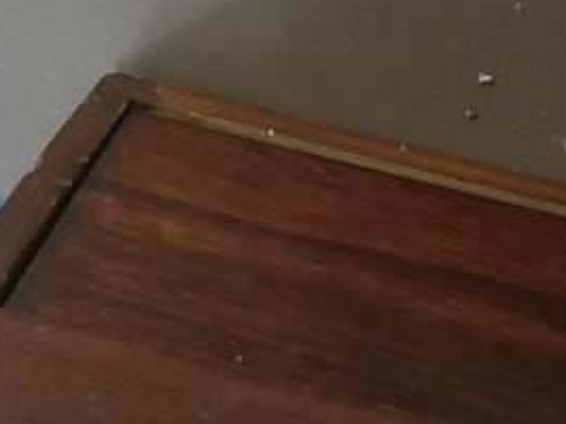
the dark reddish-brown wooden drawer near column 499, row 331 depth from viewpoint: 24.6 cm.
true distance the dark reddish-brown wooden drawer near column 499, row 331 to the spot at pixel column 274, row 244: 6.2 cm.
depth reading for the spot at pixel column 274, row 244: 26.0 cm.
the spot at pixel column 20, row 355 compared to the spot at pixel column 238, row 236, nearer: The spot at pixel column 20, row 355.
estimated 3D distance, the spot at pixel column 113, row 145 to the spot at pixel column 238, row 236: 4.9 cm.
